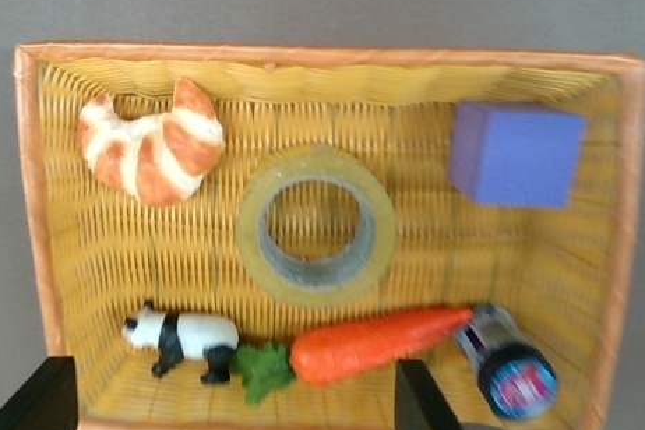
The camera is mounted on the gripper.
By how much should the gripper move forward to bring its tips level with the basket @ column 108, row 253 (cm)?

26.0

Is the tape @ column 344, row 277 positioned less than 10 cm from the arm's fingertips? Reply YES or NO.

NO

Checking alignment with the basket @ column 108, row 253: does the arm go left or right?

left

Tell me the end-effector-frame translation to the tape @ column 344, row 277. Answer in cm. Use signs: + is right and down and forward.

6.3, 2.2, 22.0

